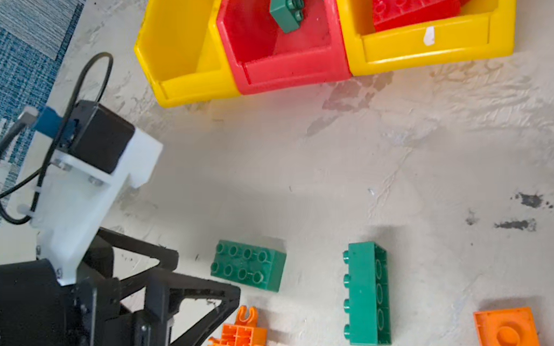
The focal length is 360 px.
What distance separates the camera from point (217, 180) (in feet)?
1.290

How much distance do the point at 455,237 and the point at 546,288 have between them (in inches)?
2.36

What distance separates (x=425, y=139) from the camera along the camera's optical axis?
0.281m

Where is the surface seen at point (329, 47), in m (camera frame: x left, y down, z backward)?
(-0.045, -0.098, -0.309)

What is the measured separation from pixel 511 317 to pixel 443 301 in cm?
4.2

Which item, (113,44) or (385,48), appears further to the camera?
(113,44)

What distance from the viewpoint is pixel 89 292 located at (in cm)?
19.2

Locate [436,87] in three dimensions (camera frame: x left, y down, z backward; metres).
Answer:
(-0.131, -0.065, -0.291)

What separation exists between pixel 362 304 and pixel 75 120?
198 mm

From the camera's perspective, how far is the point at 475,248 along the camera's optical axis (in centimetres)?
23.5

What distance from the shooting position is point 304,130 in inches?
13.84

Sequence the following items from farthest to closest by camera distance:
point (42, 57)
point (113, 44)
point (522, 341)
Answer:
point (42, 57) > point (113, 44) > point (522, 341)

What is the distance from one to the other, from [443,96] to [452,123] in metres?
0.025

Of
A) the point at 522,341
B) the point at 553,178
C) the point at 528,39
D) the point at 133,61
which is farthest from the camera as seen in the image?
the point at 133,61

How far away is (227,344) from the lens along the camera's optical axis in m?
0.290

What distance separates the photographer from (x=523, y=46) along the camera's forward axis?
0.263 meters

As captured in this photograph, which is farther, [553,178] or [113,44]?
[113,44]

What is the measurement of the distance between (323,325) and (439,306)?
88 mm

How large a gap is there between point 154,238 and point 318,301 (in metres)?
0.216

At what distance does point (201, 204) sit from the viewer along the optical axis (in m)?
0.394

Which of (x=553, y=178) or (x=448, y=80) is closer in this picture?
(x=553, y=178)

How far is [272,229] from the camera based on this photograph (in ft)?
1.092

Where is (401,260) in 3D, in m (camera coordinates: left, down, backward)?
(-0.093, 0.061, -0.260)
